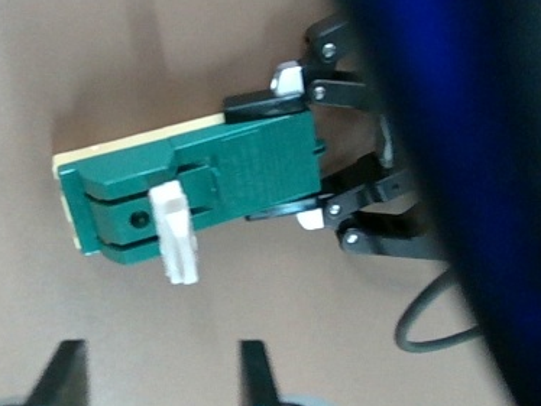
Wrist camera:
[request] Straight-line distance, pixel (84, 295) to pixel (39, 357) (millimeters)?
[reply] 43 mm.
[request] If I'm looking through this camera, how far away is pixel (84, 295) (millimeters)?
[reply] 284 mm.
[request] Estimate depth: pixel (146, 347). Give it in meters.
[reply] 0.31 m.
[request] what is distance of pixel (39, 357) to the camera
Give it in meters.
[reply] 0.29 m.
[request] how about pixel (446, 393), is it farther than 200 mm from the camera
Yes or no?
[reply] Yes.
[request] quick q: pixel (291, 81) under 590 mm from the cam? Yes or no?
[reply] Yes.
